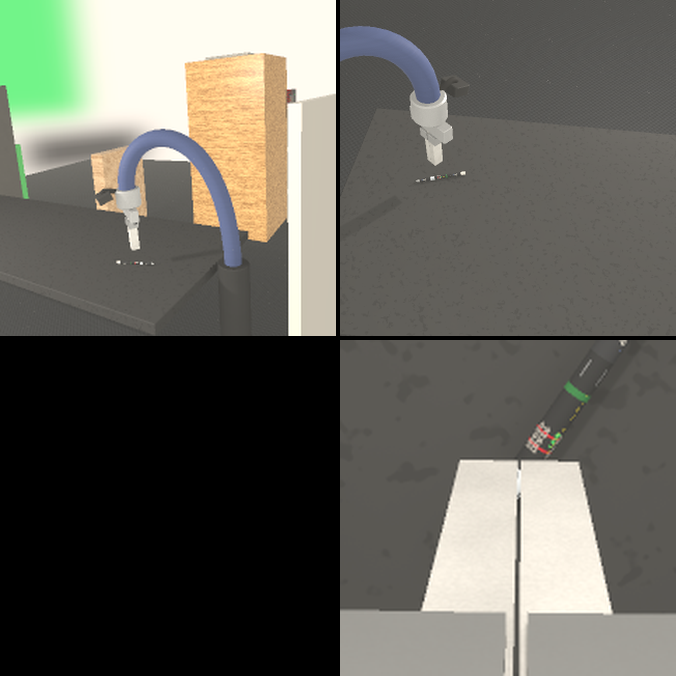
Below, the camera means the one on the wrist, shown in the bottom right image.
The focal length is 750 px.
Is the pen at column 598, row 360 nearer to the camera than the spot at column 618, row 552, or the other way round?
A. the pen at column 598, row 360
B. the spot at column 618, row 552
A.
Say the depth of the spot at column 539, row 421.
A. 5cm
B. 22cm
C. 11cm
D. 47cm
B.
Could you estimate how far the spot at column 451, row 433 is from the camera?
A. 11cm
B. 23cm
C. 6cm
B.
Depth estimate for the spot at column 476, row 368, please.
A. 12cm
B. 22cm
B.
